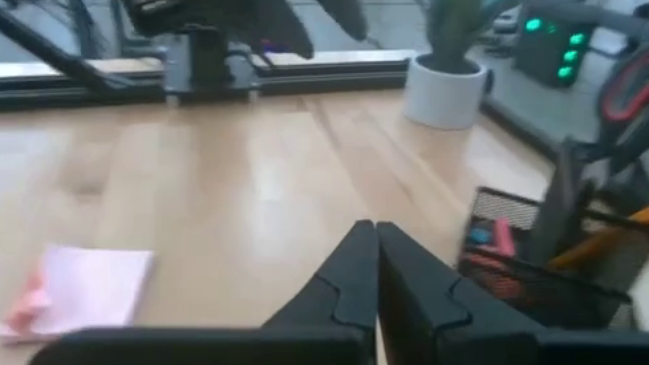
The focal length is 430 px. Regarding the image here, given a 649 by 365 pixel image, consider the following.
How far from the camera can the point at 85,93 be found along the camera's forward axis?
55.0 cm

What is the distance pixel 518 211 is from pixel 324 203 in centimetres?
17.2

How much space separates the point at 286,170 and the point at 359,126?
14.1 cm

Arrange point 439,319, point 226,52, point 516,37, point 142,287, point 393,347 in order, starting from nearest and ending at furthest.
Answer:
point 439,319, point 393,347, point 142,287, point 226,52, point 516,37

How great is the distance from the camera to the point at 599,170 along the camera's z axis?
12.53 inches

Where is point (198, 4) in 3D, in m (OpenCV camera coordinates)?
(-0.073, -0.103, 0.248)

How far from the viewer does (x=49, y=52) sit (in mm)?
515

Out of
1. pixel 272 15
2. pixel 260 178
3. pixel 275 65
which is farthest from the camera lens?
pixel 275 65

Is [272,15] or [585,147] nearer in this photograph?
[272,15]

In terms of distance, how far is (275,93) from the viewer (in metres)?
0.62

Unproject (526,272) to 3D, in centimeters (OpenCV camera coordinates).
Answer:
(13.4, 6.0, 28.3)

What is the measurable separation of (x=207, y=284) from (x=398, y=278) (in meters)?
0.27

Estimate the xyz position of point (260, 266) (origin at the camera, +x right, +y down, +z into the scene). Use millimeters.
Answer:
(-49, 65, 337)

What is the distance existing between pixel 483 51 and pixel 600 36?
0.88 meters

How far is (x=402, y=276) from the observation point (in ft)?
0.25

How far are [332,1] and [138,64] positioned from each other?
1.654 ft

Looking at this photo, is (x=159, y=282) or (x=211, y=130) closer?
(x=159, y=282)

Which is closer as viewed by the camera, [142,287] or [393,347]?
[393,347]

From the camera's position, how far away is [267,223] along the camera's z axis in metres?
0.38

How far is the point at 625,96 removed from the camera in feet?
1.00

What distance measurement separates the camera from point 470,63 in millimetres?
548

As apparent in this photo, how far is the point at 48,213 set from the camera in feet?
1.23

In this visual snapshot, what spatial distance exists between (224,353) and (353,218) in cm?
36.0
